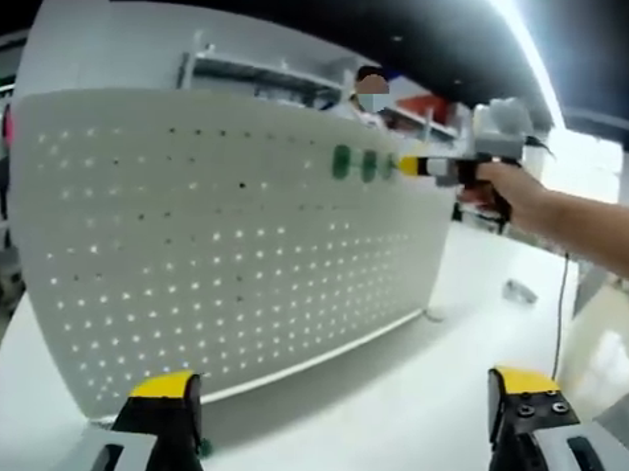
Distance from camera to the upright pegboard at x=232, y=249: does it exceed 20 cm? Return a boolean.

true

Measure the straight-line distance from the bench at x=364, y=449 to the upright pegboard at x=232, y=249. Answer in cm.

28.6 cm

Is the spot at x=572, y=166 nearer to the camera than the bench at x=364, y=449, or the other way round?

the bench at x=364, y=449

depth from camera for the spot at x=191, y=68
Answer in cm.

167.1 cm

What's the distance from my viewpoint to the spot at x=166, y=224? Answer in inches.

9.5 in

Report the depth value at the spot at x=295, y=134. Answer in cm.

29.6 cm

